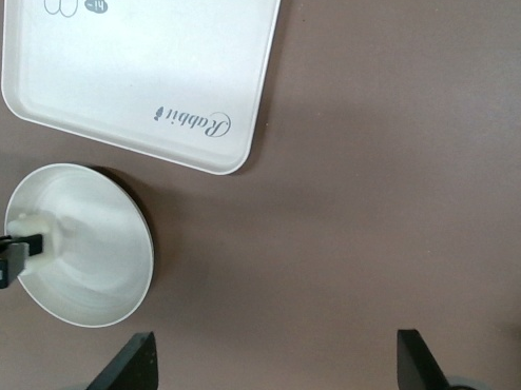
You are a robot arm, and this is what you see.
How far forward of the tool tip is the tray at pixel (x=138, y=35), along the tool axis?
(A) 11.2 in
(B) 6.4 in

A

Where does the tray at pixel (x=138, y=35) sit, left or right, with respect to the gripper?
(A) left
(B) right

A

